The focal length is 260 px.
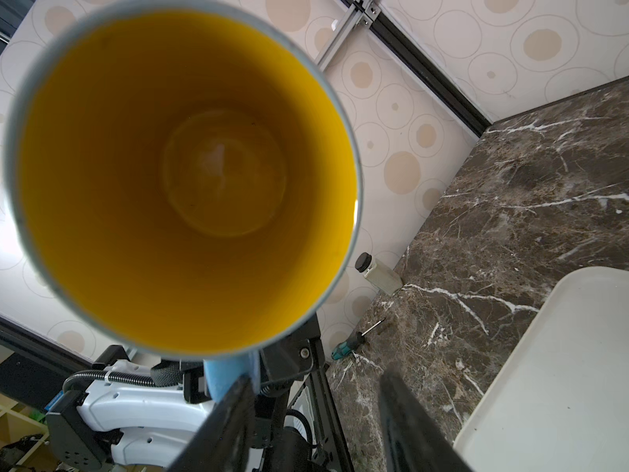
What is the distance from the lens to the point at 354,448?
45.1 cm

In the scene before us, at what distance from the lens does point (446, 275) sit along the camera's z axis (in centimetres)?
48.9

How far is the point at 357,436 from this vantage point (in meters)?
0.459

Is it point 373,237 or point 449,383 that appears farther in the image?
point 373,237

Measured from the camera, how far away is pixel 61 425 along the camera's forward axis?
0.930 ft

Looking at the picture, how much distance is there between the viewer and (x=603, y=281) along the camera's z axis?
27.8 centimetres

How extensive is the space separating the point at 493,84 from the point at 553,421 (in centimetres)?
61.6

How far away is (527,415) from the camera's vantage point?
0.892 feet

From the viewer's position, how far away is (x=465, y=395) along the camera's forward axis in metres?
0.341

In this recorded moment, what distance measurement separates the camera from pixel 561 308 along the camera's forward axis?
29.9cm

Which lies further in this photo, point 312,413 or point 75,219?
point 312,413

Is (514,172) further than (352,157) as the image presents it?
Yes

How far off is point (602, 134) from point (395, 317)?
0.426m

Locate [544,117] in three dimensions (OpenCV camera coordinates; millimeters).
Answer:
(442, -214, 498)

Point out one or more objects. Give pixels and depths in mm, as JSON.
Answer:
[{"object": "screwdriver", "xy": [352, 339], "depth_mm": 599}]

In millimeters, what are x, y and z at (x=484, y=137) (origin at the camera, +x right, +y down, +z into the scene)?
(415, -225, 635)

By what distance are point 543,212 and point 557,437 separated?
0.278 metres

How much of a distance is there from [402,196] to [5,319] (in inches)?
38.37
